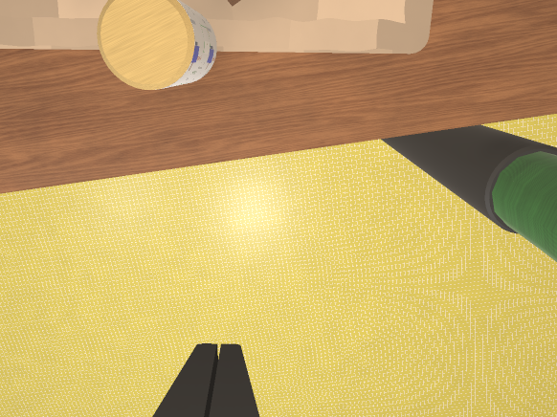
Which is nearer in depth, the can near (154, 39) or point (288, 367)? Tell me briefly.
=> The can near (154, 39) is nearer the lens.
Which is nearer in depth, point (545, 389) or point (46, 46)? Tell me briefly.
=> Point (46, 46) is nearer the lens.
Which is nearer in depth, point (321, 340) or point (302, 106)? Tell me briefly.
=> Point (302, 106) is nearer the lens.
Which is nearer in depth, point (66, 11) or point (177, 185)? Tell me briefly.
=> Point (66, 11) is nearer the lens.
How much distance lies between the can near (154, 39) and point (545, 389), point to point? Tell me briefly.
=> About 1787 mm.
